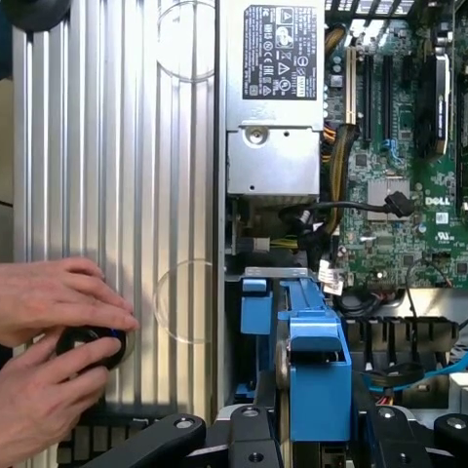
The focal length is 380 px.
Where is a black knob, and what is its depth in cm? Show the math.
Position in the image: (29, 15)
Endpoints: (6, 16), (64, 16)
Size in the image = 64 - 6 = 58 px
True size ≈ 6.2 cm
Distance from the camera = focal length * true size / size in the image = 380 * 6.2 / 58 = 40.6 cm
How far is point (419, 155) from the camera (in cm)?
38.6
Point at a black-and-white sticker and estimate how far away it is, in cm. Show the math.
Position in the image: (280, 33)
Endpoints: (244, 51), (316, 53)
Size in the image = sqrt((316 - 244)^2 + (53 - 51)^2) = 72 px
True size ≈ 4.9 cm
Distance from the camera = focal length * true size / size in the image = 380 * 4.9 / 72 = 25.9 cm
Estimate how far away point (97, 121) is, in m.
0.433
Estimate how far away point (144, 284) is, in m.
0.436
